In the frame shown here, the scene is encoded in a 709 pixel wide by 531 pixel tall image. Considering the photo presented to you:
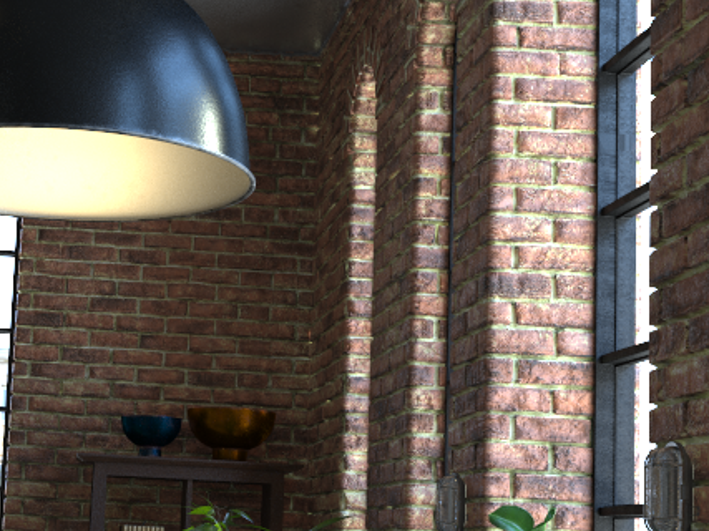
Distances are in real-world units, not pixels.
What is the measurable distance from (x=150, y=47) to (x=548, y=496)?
191cm

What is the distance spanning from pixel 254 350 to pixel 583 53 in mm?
2399

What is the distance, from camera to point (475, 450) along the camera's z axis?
3.46 m

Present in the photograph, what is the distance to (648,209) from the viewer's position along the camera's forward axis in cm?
335

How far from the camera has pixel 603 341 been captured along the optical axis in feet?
11.4

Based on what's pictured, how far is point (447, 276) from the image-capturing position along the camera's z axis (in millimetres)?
4203

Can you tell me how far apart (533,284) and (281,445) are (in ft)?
7.73

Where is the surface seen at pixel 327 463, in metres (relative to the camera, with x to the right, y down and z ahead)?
(-0.09, 0.70, 5.21)

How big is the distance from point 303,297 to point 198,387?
1.77 ft

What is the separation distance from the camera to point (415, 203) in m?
4.23

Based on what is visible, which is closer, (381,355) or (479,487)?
(479,487)

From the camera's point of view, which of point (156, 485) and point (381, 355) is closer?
point (381, 355)

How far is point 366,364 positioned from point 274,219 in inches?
38.1

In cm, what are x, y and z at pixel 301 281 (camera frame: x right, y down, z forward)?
(-21, 6, 577)

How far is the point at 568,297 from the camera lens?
3493 mm

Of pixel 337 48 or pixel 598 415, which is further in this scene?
pixel 337 48

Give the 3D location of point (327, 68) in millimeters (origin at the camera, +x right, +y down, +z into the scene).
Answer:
(-111, -754, 5735)

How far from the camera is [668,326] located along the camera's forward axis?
246 centimetres

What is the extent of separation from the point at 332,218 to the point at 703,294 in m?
3.14

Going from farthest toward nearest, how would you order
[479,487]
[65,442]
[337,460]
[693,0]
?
1. [65,442]
2. [337,460]
3. [479,487]
4. [693,0]

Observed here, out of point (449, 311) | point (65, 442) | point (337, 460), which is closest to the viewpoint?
point (449, 311)

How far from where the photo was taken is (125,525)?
5.15m

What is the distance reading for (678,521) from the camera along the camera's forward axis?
7.56ft
